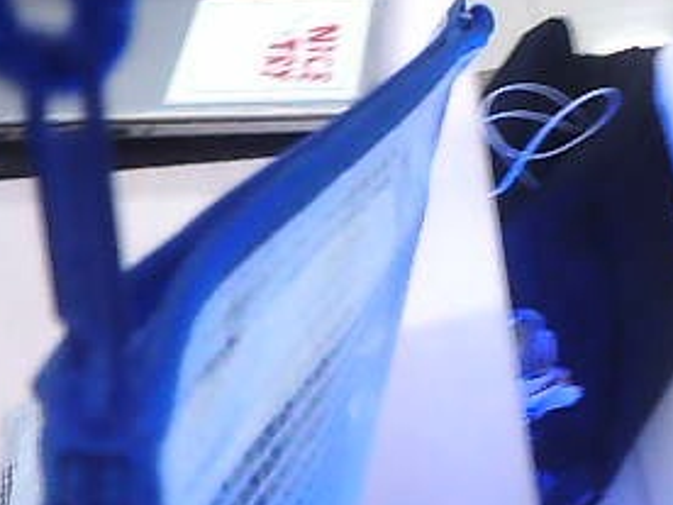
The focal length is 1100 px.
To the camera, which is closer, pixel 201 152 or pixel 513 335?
pixel 513 335

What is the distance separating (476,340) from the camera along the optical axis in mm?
421

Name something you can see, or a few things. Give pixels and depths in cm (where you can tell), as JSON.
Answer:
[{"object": "blue zipper", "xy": [296, 176]}, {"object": "black bag", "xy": [613, 240], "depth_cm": 106.6}]

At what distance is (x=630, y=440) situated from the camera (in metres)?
1.20

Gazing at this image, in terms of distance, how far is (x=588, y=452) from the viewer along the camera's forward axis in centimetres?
116.4

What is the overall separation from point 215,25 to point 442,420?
253mm

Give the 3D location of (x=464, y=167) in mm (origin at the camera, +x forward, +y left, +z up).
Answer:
(491, -56, 38)

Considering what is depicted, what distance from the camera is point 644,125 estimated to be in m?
1.05

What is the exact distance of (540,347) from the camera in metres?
1.09

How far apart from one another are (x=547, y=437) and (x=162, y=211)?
29.57 inches

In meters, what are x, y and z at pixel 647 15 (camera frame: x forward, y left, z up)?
(1.966, -0.544, 0.417)

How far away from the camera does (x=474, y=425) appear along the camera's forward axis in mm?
395

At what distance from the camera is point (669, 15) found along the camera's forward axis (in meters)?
1.96

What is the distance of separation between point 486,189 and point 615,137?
592 mm

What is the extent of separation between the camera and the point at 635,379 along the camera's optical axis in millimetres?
1161
